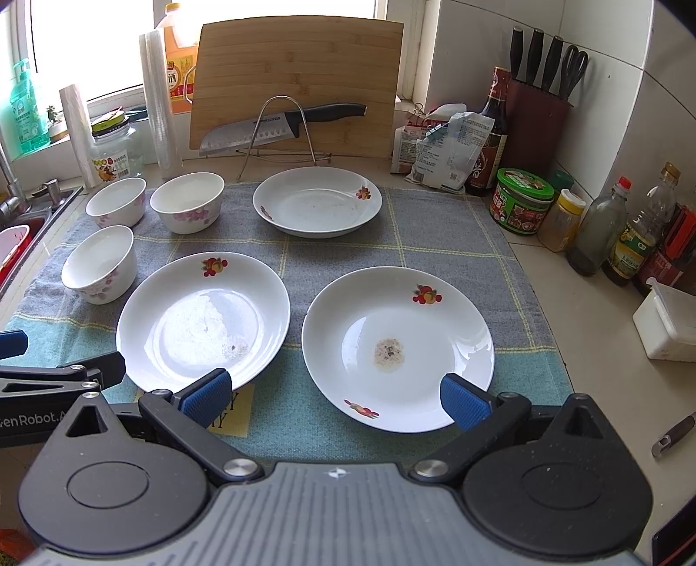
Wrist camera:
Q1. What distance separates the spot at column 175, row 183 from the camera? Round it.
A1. Maybe 43 centimetres.

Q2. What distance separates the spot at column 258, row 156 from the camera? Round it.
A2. Maybe 58 centimetres.

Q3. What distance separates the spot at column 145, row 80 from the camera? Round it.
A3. Maybe 39 centimetres.

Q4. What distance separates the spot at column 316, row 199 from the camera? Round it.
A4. Maybe 48 centimetres.

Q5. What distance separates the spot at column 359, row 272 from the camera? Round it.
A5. Maybe 34 centimetres.

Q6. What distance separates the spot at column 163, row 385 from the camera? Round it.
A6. Maybe 26 centimetres.

